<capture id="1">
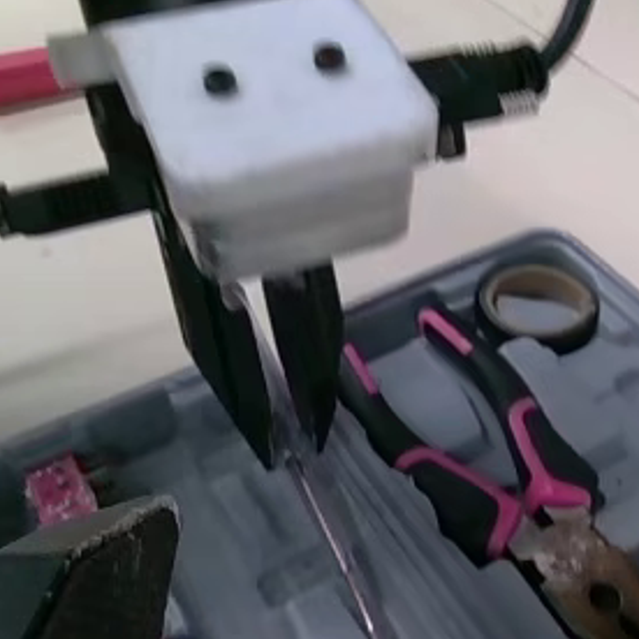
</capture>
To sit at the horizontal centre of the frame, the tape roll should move left.
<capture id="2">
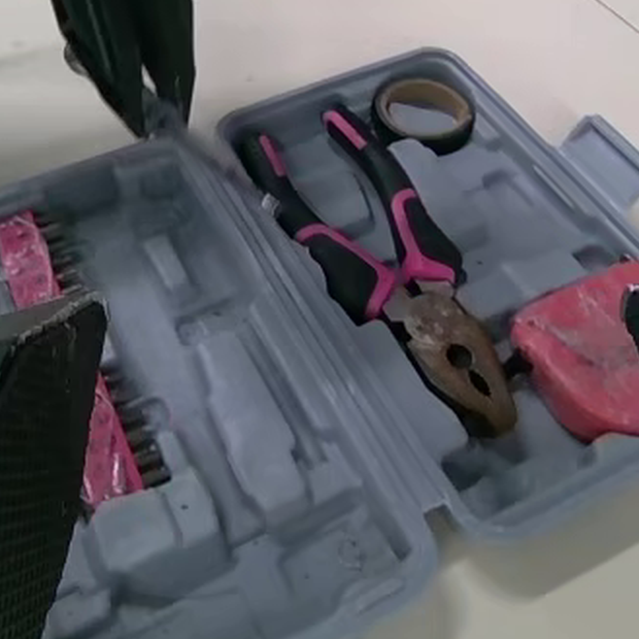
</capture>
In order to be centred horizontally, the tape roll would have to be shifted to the left.
